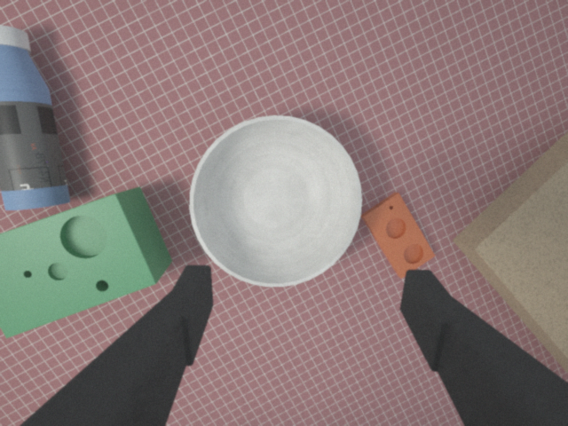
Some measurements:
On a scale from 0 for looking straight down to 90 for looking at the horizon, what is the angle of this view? approx. 12°
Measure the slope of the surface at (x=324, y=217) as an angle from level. approx. 44°
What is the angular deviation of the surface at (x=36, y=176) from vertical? approx. 54°
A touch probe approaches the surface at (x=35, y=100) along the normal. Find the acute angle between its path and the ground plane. approx. 28°
